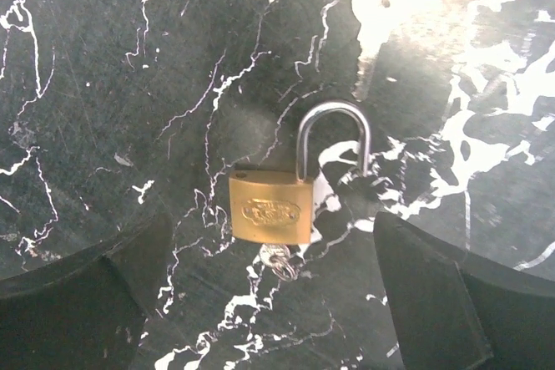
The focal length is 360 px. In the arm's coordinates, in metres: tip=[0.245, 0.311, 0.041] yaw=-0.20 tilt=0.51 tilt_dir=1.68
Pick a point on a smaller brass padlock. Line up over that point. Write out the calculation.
Smaller brass padlock: pixel (270, 194)
Spot straight below the gripper: (276, 209)
Gap right in the image ≈ -0.003 m
Gap up in the image ≈ 0.008 m
Image right, in the arm's axes = (cos(yaw), sin(yaw)) = (cos(-0.20), sin(-0.20)) = (0.980, -0.199)
Image up, in the arm's axes = (-sin(yaw), cos(yaw)) = (0.199, 0.980)
Move = gap right * image right + gap up * image up = -0.003 * (0.980, -0.199) + 0.008 * (0.199, 0.980) = (-0.001, 0.008) m
Goal = tip + move = (0.245, 0.311) + (-0.001, 0.008) = (0.244, 0.319) m
Distance to move = sqrt((-0.001)^2 + 0.008^2) = 0.008 m
Lined up already (within 0.02 m)? 0.008 < 0.02, so yes
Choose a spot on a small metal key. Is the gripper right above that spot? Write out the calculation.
Small metal key: pixel (371, 6)
Spot straight below the gripper: (276, 209)
Gap right in the image ≈ 0.034 m
Gap up in the image ≈ 0.081 m
Image right, in the arm's axes = (cos(yaw), sin(yaw)) = (cos(-0.20), sin(-0.20)) = (0.980, -0.199)
Image up, in the arm's axes = (-sin(yaw), cos(yaw)) = (0.199, 0.980)
Move = gap right * image right + gap up * image up = 0.034 * (0.980, -0.199) + 0.081 * (0.199, 0.980) = (0.049, 0.073) m
Goal = tip + move = (0.245, 0.311) + (0.049, 0.073) = (0.294, 0.384) m
Distance to move = sqrt(0.049^2 + 0.073^2) = 0.088 m
Lined up (within 0.02 m)? 0.088 >= 0.02, so no
